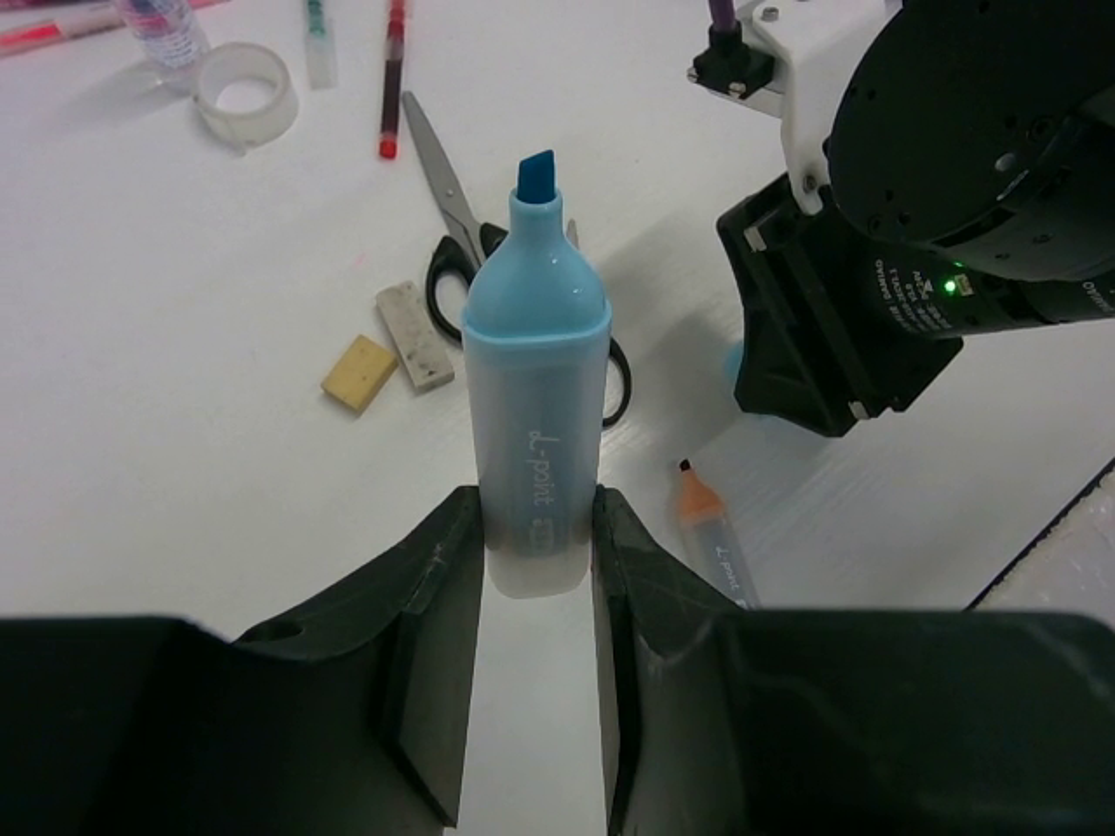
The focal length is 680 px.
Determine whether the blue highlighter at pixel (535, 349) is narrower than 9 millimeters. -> no
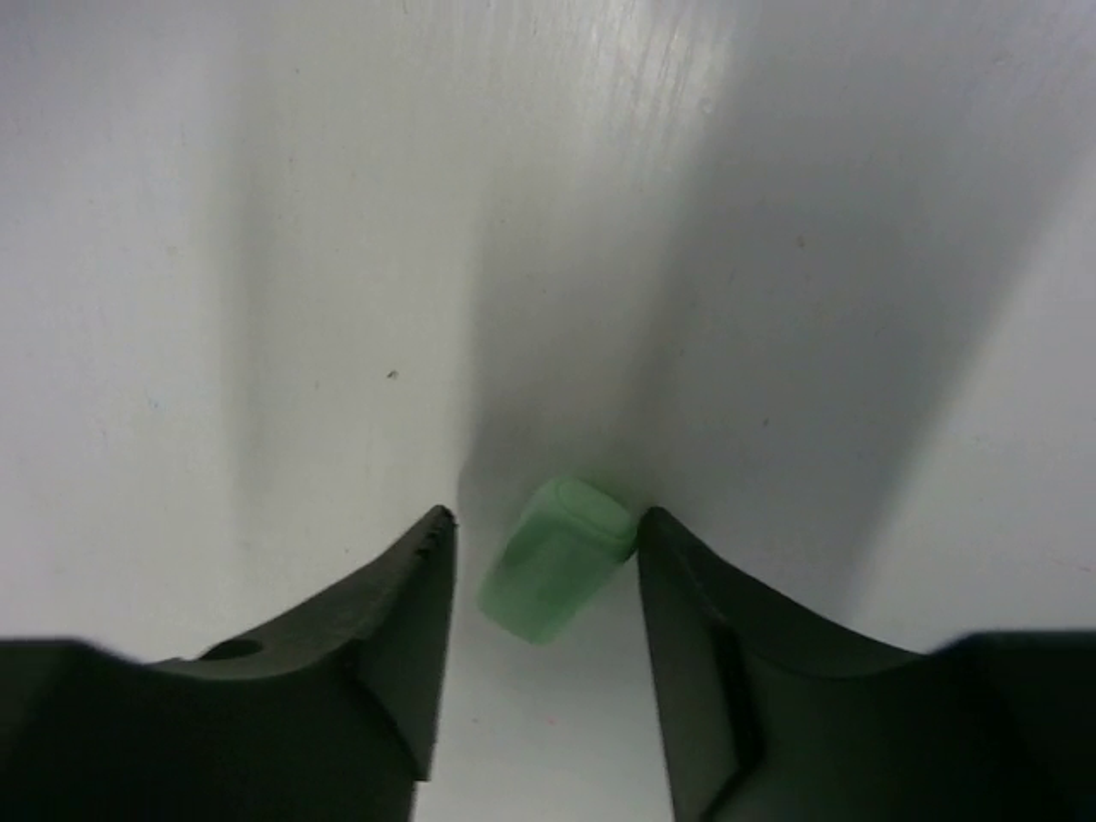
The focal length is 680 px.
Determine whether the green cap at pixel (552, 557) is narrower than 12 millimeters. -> no
